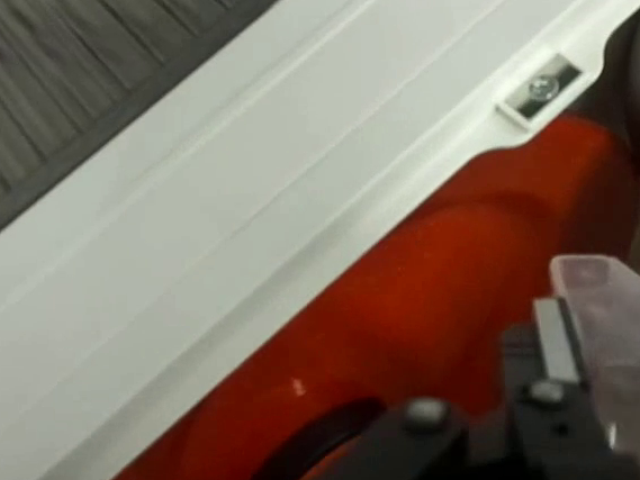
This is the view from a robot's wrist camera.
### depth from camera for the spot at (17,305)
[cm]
Somewhere near 21.5 cm.

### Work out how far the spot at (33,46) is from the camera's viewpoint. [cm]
Maybe 26.6 cm.

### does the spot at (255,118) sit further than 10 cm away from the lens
Yes

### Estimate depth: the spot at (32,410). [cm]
It's about 20.2 cm away.

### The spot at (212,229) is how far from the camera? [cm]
Around 20.7 cm.

